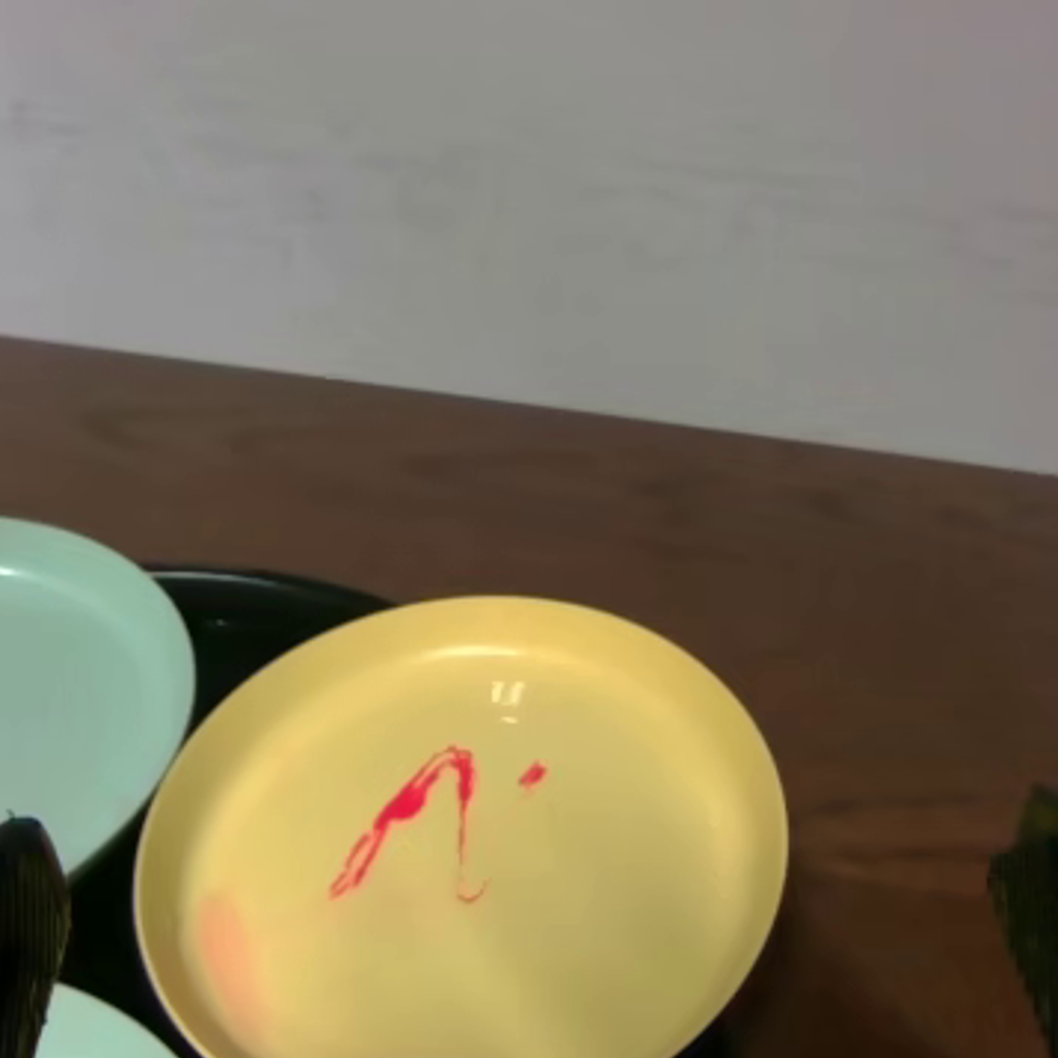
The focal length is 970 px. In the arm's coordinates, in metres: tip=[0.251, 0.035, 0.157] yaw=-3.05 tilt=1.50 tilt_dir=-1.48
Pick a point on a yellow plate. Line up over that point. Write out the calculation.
Yellow plate: pixel (460, 875)
Spot straight below the gripper: below the image
Offset right in the image ≈ -0.003 m
Offset up in the image ≈ 0.133 m
Image right, in the arm's axes = (cos(yaw), sin(yaw)) = (cos(-3.05), sin(-3.05)) = (-0.996, -0.091)
Image up, in the arm's axes = (-sin(yaw), cos(yaw)) = (0.091, -0.996)
Move = offset right × image right + offset up × image up = -0.003 × (-0.996, -0.091) + 0.133 × (0.091, -0.996) = (0.015, -0.132) m
New position = tip + move = (0.251, 0.035) + (0.015, -0.132) = (0.266, -0.097) m
Distance to move = √(0.015² + (-0.132)²) = 0.133 m
Lined up to begin with (within 0.02 m)? 0.133 ≥ 0.02, so no
